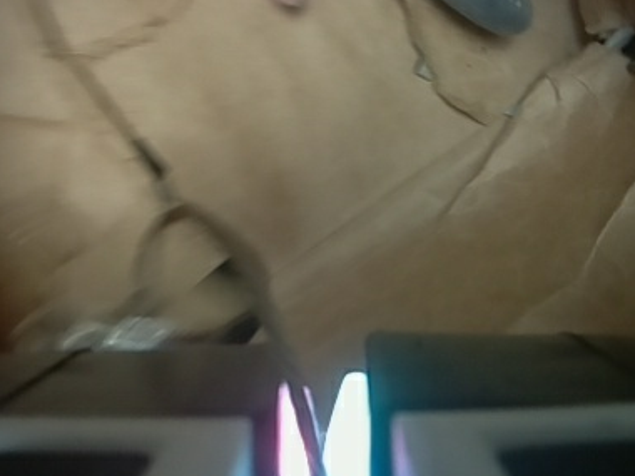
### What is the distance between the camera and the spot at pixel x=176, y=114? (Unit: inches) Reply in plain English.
In this image, the depth of the spot at pixel x=176, y=114 is roughly 6.8 in.

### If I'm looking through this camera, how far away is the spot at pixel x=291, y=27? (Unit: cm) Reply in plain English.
Relative to the camera, the spot at pixel x=291, y=27 sits at a depth of 17.5 cm.

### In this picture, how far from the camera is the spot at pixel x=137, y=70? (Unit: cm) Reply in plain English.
Looking through the camera, the spot at pixel x=137, y=70 is about 16.7 cm away.

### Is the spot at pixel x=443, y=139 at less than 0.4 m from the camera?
yes

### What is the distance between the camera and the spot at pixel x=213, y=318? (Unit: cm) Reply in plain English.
The spot at pixel x=213, y=318 sits 19.0 cm from the camera.

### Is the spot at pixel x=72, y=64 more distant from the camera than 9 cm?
yes

